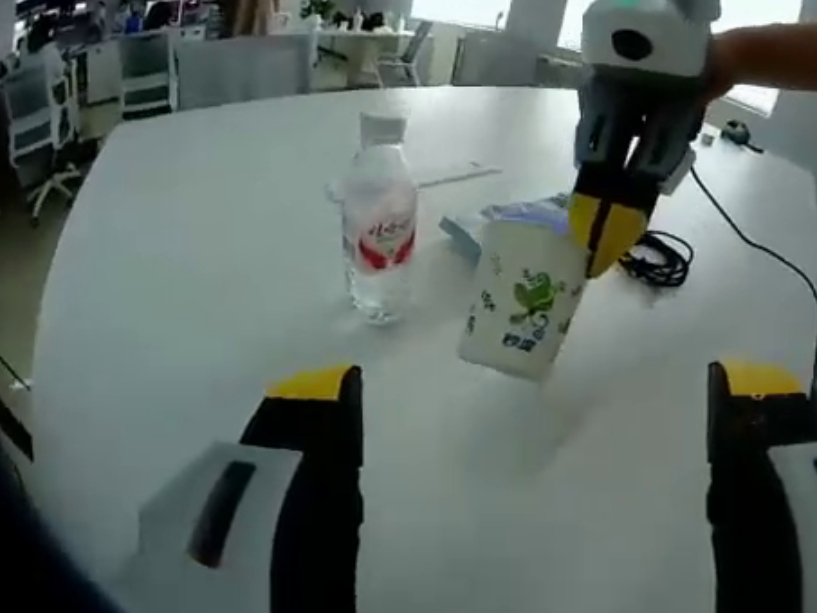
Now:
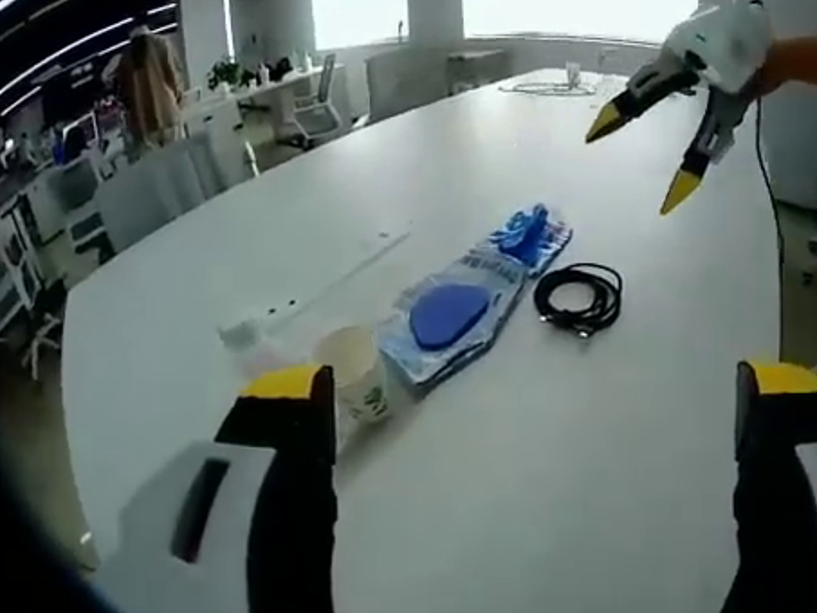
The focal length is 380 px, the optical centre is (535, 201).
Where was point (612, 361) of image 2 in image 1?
[676, 312]
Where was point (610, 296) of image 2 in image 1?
[679, 264]
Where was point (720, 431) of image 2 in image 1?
hidden
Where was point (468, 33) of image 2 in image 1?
[561, 41]
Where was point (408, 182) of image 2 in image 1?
[500, 135]
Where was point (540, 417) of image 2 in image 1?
[608, 336]
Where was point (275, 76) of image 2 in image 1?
[366, 26]
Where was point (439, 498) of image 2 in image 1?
[495, 382]
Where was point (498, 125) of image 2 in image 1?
hidden
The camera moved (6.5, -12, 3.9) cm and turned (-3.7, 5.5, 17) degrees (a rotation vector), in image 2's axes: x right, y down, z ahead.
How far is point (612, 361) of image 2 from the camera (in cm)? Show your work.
In image 1: (676, 312)
Lens distortion: too large to triangulate
Depth: about 38.0 cm
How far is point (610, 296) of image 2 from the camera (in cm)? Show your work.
In image 1: (679, 264)
Lens distortion: too large to triangulate
Depth: about 46.5 cm
